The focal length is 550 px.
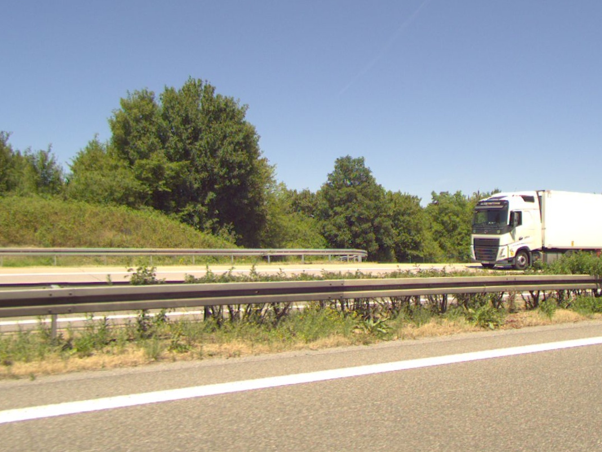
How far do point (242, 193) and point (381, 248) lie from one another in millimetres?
35936

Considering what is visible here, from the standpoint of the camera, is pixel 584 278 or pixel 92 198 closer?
pixel 584 278

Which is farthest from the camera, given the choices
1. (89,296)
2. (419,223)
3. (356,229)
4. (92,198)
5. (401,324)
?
(419,223)

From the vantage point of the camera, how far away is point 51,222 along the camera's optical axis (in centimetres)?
2909

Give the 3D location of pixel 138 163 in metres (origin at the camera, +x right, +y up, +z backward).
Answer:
(-10.73, 3.96, -37.11)

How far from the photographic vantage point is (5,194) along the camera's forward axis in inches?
1169

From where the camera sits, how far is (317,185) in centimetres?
7679

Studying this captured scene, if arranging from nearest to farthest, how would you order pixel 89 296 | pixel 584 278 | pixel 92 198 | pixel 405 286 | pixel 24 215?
pixel 89 296 → pixel 405 286 → pixel 584 278 → pixel 24 215 → pixel 92 198

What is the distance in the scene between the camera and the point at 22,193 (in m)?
32.4

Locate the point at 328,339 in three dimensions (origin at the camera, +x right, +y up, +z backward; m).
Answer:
(0.38, -1.52, -7.68)

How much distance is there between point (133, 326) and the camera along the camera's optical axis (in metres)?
7.48

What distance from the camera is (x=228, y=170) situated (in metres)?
37.6

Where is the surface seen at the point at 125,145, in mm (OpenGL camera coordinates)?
(-12473, 5462, -39975)

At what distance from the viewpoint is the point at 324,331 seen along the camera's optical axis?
26.6 feet

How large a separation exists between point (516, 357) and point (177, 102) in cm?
3444

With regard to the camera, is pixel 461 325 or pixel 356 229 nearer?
pixel 461 325

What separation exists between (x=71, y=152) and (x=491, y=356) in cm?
4149

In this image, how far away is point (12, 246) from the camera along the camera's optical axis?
22911 millimetres

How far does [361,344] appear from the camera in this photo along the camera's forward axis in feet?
23.7

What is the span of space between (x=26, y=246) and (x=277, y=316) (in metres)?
18.3

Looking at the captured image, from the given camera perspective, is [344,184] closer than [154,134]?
No

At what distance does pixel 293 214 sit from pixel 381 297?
5737 centimetres

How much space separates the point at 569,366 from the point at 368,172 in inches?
2516
